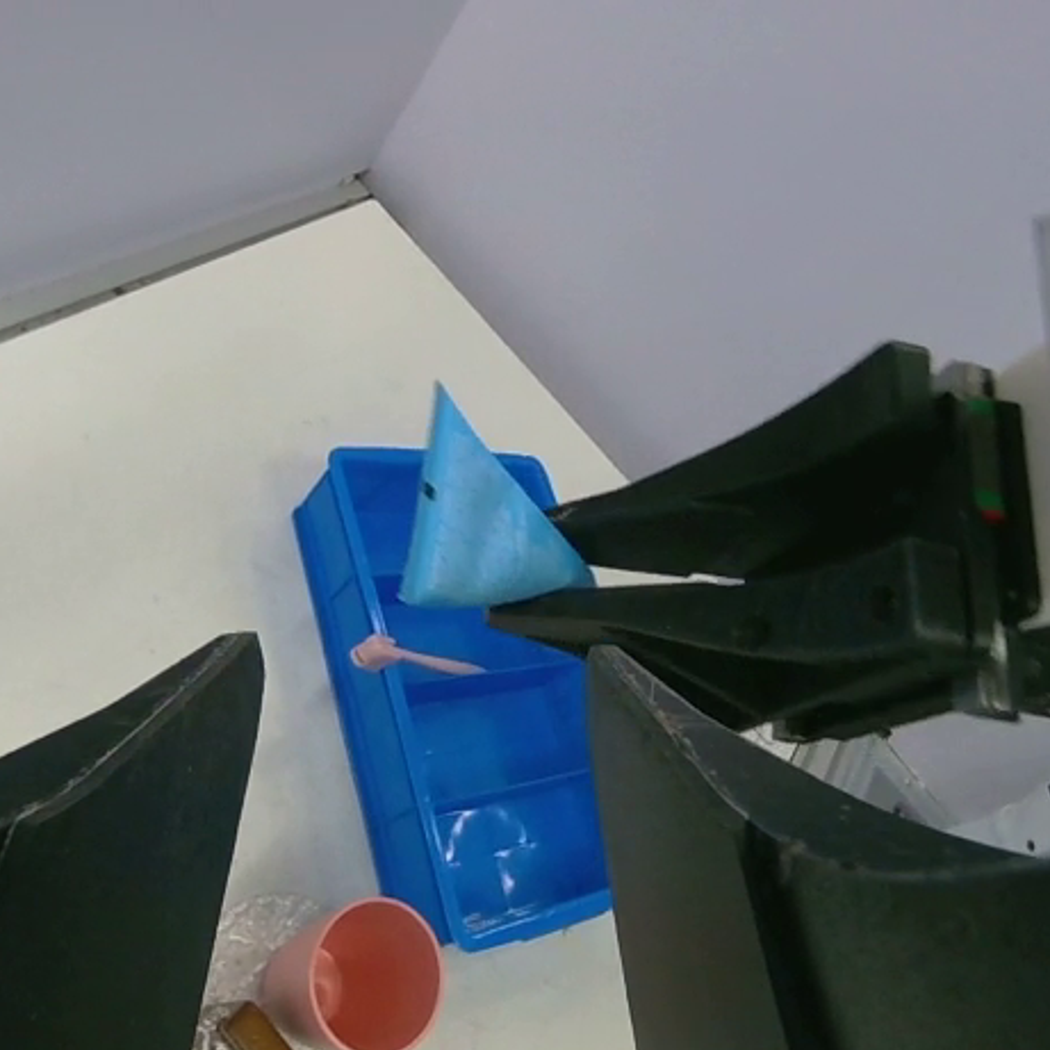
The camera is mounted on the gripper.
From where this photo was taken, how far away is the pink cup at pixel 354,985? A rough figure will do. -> 55 cm.
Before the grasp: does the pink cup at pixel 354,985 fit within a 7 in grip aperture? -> Yes.
